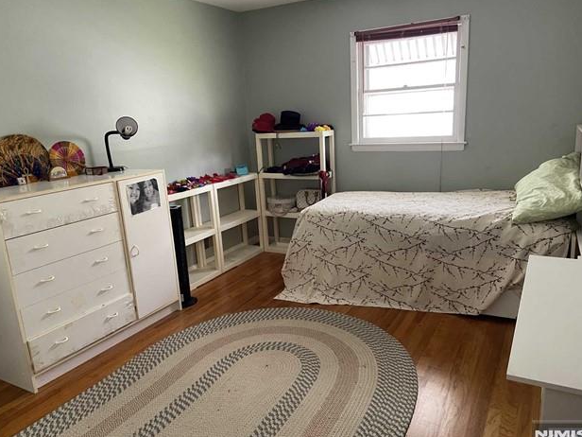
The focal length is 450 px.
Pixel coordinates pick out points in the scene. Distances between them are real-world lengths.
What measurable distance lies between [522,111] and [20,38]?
3483mm

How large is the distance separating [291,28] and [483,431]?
11.8 feet

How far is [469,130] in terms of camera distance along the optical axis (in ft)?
12.1

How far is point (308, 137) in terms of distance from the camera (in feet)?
13.8

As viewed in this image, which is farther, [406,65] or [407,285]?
[406,65]

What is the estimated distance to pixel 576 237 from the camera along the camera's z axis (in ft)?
8.47

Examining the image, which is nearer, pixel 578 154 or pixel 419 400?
pixel 419 400

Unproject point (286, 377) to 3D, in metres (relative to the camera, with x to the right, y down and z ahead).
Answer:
(-0.02, 0.83, 2.33)

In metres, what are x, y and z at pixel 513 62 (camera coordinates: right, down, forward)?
(1.69, -1.18, 3.43)

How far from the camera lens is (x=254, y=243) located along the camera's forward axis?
479 centimetres

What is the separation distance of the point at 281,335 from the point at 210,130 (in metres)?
2.17

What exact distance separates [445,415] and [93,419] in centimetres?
163

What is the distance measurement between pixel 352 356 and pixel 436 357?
0.46 metres

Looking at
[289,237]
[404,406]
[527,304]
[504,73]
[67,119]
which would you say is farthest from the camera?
[289,237]

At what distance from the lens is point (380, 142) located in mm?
4041

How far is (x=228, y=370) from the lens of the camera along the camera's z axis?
2.42 m

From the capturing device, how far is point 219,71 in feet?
13.8

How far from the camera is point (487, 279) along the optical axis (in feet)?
9.43

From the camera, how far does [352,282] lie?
3291 mm

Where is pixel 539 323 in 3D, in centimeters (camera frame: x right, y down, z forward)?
(70, 30, 127)

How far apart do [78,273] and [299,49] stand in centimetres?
280

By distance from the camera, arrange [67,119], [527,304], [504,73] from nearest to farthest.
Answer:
1. [527,304]
2. [67,119]
3. [504,73]

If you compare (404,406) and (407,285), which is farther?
(407,285)
